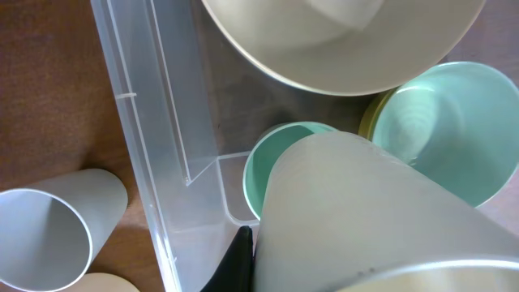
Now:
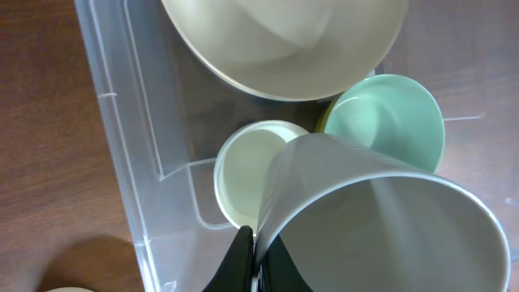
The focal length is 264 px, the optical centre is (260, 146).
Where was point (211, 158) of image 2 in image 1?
[242, 152]
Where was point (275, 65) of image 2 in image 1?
[318, 49]
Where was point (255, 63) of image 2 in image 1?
[296, 48]
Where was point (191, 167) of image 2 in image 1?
[221, 161]
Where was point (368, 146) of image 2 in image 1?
[419, 147]
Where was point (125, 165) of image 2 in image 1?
[145, 178]
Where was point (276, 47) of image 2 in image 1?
[321, 28]
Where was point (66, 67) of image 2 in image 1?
[91, 51]
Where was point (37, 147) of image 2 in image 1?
[66, 134]
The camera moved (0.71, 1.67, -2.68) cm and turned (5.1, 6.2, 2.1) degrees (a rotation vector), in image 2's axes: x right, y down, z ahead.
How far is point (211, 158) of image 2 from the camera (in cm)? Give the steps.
Match in image 1: (242, 152)
Lens distortion: small
Without the rotation = (242, 152) rotated by (-5.1, -6.2, -2.1) degrees = (213, 177)
Parallax in y = 177 - 158 = 19 px
Pixels from centre = 177 - 146 = 31 px
Depth = (focal length · move down - pixels from centre · move ahead) / parallax = (264 · 1.67 - 31 · (-2.68)) / 19 = (440.88 - (-83.08)) / 19 = 523.96 / 19 = 27.6 cm
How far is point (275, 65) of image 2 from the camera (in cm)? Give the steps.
Match in image 1: (318, 49)
Lens distortion: small
Without the rotation = (318, 49) rotated by (-5.1, -6.2, -2.1) degrees = (284, 75)
Parallax in y = 75 - 65 = 10 px
Pixels from centre = 75 - 146 = -71 px
Depth = (focal length · move down - pixels from centre · move ahead) / parallax = (264 · 1.67 - (-71) · (-2.68)) / 10 = (440.88 - 190.28) / 10 = 250.6 / 10 = 25.1 cm
